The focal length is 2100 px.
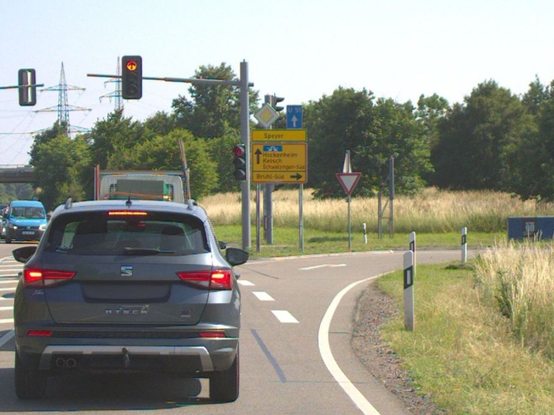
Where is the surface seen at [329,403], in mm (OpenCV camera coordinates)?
(417, 1560, 16772)

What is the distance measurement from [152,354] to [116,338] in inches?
11.9

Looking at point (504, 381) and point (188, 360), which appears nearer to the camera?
point (188, 360)

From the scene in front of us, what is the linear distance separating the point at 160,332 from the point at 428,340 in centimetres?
940

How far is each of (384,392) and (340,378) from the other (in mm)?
1381

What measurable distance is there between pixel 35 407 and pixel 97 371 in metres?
0.60

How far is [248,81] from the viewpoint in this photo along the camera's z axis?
6792cm

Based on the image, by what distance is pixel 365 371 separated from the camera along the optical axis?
20295 mm

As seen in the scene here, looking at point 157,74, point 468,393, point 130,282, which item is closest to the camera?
point 130,282

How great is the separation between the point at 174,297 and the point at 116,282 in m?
0.46

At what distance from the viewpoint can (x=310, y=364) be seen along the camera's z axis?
68.5 ft

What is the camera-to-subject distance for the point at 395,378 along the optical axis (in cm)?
1974

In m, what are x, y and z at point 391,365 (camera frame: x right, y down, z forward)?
(1.18, 1.62, 21.64)

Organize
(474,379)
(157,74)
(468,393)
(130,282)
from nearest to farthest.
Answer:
1. (130,282)
2. (468,393)
3. (474,379)
4. (157,74)

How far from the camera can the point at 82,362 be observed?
15944 mm

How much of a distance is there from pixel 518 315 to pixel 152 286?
1446 cm

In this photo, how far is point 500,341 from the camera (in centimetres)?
2541

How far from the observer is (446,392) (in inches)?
713

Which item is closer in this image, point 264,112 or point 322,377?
point 322,377

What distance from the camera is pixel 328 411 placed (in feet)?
52.9

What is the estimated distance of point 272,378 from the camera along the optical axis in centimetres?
1912

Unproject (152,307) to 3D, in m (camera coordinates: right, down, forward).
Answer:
(-0.94, 0.75, 15.84)

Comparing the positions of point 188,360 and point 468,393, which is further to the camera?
point 468,393
